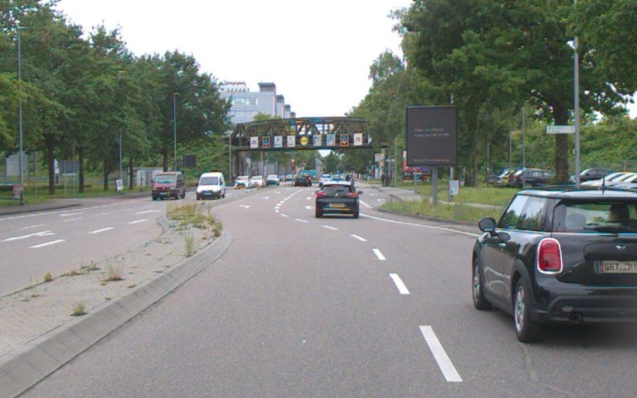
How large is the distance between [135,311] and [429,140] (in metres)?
40.2

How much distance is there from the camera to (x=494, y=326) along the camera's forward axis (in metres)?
11.0

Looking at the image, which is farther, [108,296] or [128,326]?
[108,296]

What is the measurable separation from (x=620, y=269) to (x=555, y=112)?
1571 inches

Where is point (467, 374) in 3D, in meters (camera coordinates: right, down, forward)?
(1.16, 1.30, 8.41)

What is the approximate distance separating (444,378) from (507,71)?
34376 millimetres

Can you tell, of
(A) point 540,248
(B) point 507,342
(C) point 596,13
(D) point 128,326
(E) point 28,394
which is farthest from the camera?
(C) point 596,13

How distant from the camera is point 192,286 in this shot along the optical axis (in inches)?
584

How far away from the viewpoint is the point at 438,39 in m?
45.0

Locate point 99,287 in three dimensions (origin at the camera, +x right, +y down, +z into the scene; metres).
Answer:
(-2.56, 0.99, 12.96)

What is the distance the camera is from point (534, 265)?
31.4ft

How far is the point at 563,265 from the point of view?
9290 millimetres

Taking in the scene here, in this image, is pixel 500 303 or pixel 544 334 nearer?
pixel 544 334

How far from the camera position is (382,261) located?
759 inches

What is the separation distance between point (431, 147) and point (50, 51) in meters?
31.3

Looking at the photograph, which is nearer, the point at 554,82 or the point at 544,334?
the point at 544,334

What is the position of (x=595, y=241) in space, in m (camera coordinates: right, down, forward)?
(2.37, 0.35, 9.18)

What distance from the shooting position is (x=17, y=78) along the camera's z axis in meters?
67.8

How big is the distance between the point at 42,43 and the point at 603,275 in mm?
65098

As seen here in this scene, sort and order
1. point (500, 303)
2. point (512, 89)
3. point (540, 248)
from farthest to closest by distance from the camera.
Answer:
point (512, 89), point (500, 303), point (540, 248)

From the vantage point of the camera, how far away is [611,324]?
9.17 m

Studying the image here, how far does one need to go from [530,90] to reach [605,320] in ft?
131

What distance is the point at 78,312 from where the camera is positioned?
34.9 feet
